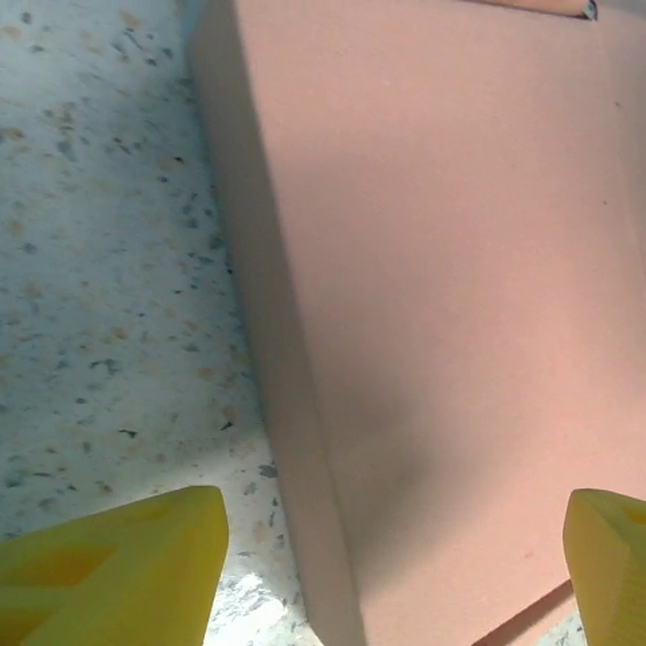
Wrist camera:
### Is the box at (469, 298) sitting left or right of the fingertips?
Right.

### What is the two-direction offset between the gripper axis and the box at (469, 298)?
16 millimeters to the right, 25 millimeters up.

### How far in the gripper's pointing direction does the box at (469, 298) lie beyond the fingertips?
Roughly 38 millimeters.

